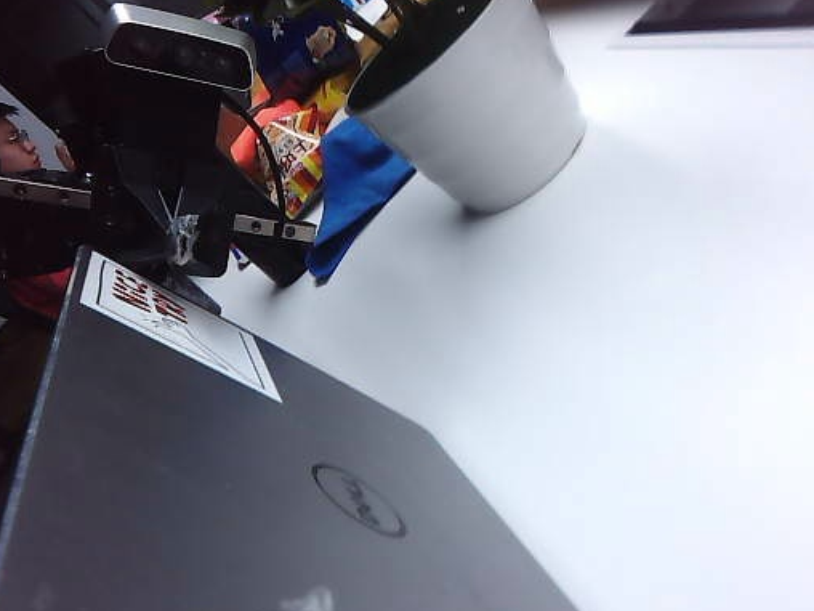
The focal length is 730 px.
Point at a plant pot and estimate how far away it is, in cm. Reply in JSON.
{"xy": [467, 93], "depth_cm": 50.3}
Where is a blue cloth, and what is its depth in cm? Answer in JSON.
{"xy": [364, 173], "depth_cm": 85.5}
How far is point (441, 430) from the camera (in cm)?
45.1
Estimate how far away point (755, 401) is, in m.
0.32
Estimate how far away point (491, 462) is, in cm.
40.2
